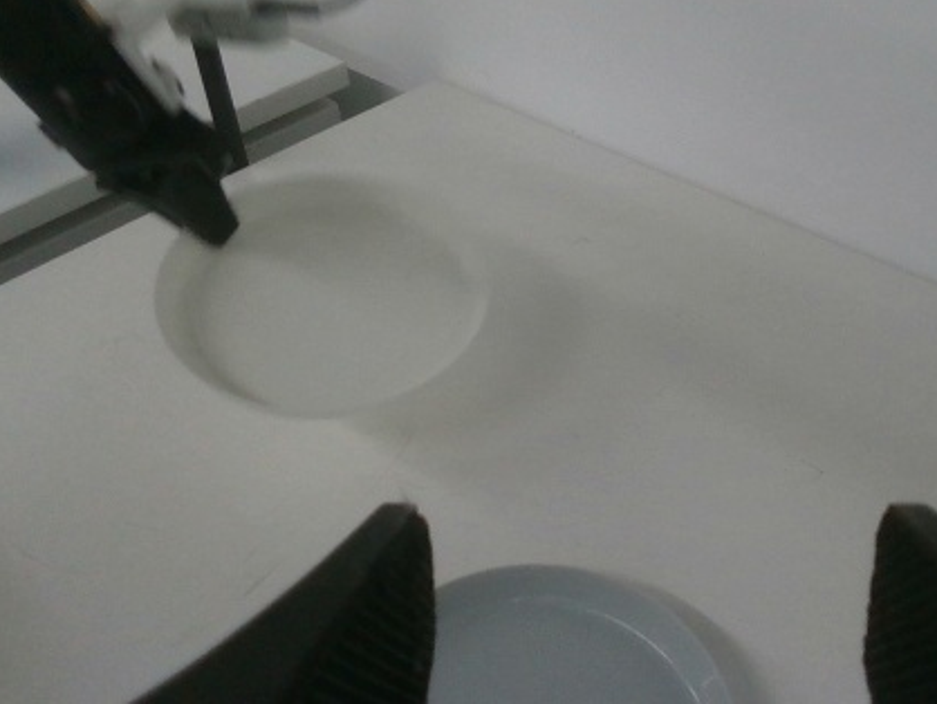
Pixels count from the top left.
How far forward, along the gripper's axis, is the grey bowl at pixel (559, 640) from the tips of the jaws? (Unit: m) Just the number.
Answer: 0.306
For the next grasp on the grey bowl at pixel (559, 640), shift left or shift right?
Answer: left
